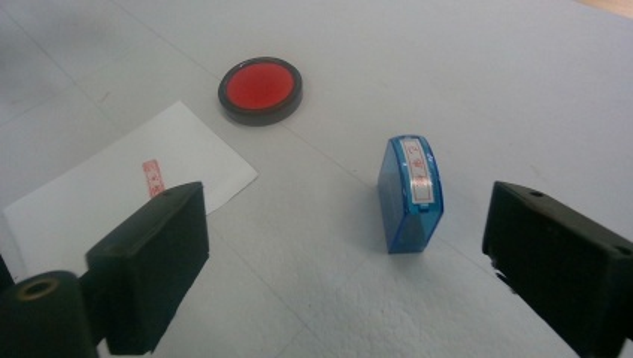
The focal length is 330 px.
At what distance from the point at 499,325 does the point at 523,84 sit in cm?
19.5

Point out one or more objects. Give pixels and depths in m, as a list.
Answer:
- blue stamp (409,196): 0.154 m

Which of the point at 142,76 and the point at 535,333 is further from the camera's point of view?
the point at 142,76

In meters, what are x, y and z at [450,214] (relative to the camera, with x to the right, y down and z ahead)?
(0.086, 0.023, 0.207)

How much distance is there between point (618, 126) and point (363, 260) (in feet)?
0.70

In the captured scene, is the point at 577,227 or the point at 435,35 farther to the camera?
the point at 435,35

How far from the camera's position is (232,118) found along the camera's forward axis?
264 millimetres

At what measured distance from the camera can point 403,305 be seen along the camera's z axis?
0.18 metres

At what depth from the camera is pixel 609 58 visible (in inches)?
10.69

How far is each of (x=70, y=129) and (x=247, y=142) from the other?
0.15 m

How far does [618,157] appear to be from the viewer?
0.22 m

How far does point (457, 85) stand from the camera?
26.8 centimetres

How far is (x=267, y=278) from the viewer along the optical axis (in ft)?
0.64

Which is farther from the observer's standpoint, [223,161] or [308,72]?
[308,72]

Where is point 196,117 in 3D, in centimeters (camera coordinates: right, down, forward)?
(-9.9, -5.1, 26.9)

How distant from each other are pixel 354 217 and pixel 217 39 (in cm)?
23.4

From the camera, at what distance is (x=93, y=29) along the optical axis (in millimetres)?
346

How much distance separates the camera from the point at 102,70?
309mm
